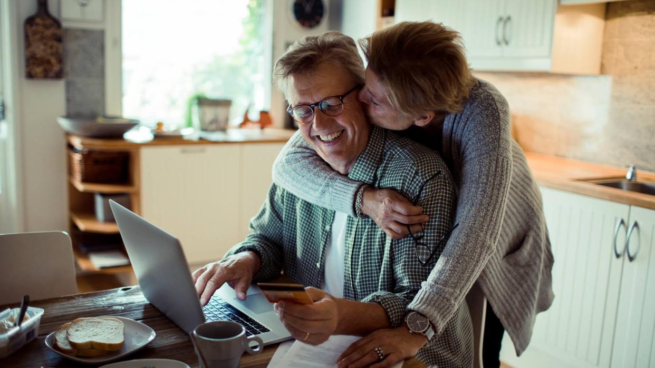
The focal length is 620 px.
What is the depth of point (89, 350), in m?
1.192
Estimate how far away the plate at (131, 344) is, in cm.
124.7
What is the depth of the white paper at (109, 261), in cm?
360.7
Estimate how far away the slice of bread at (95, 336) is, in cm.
122.9
